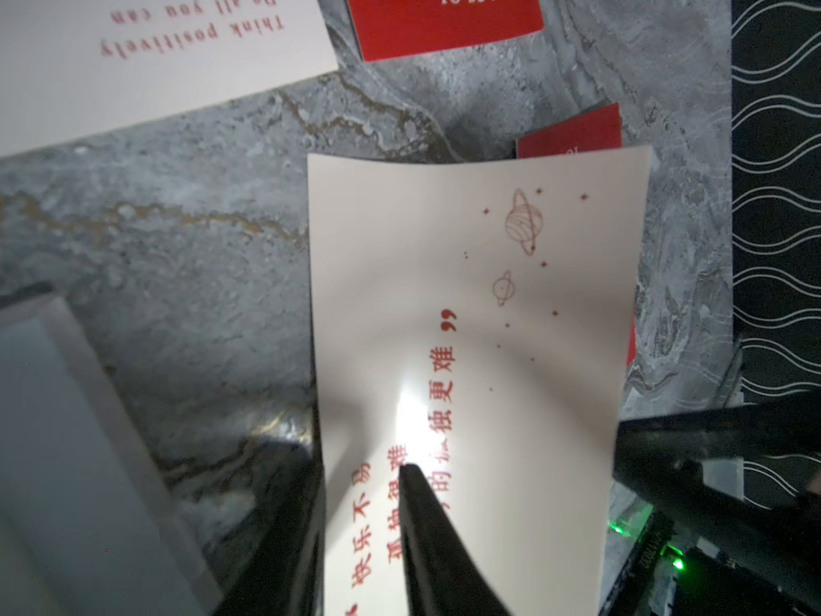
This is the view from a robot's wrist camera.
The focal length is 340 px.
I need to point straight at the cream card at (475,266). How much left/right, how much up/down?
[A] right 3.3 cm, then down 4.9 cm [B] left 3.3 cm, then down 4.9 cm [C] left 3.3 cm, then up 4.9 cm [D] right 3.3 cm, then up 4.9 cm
D
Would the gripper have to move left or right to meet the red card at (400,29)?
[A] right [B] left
A
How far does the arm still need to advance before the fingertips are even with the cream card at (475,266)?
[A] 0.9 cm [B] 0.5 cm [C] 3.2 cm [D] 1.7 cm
C
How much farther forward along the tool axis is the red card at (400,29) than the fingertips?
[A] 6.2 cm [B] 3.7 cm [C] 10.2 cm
A
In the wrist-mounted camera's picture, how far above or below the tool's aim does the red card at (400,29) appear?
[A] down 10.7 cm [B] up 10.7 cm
B
